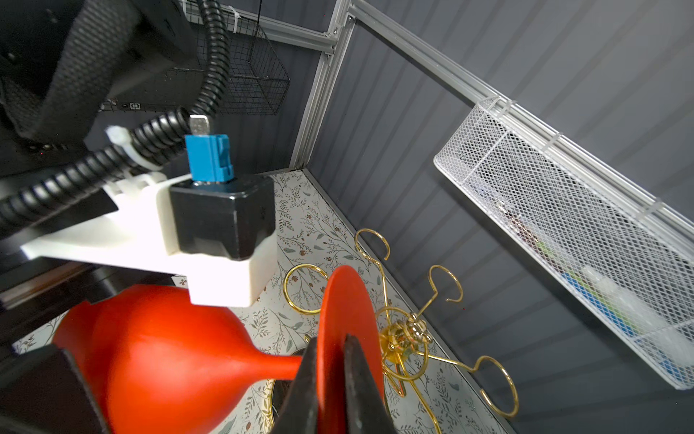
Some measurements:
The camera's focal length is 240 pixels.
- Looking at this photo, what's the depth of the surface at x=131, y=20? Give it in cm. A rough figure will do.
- 9 cm.
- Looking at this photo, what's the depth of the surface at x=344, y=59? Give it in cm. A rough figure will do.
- 67 cm.
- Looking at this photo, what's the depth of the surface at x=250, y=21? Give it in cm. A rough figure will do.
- 49 cm.
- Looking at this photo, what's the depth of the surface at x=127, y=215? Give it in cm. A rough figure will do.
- 11 cm.
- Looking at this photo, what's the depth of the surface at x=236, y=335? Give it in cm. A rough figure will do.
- 13 cm.
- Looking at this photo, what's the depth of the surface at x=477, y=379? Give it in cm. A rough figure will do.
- 60 cm.
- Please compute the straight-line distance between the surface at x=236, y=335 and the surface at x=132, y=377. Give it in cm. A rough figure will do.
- 4 cm.
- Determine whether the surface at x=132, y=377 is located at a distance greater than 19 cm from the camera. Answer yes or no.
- No.
